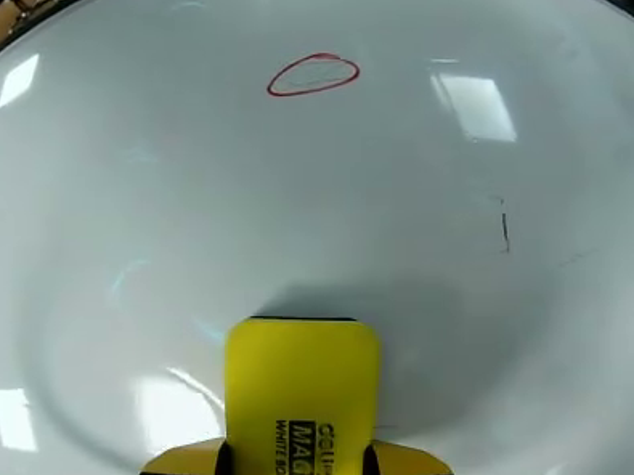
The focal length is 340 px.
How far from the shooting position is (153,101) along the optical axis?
14.8 centimetres

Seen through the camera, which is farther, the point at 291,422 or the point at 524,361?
the point at 524,361

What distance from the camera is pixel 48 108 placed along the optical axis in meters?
0.153

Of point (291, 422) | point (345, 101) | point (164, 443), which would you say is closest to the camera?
point (291, 422)

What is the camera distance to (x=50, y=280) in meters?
0.130

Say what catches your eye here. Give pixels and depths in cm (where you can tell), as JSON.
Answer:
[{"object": "eraser", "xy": [304, 419], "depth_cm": 9.3}, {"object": "red ring", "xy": [310, 74]}]

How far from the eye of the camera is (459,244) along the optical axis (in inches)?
5.20

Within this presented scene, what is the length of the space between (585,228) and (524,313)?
0.062m

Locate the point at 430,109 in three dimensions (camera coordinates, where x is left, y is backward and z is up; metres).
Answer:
(-0.053, -0.145, 0.061)

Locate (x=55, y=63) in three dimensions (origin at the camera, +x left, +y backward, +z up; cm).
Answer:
(17.7, -16.2, 13.5)

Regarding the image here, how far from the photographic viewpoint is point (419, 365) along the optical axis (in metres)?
0.122

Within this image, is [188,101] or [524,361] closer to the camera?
[524,361]

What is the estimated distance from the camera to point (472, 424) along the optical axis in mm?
116

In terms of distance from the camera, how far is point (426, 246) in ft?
0.433

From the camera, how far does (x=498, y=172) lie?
5.48 inches

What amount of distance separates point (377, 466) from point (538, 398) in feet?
0.306

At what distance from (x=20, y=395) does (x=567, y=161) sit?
1.062 ft

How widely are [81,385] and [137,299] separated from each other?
0.055 metres
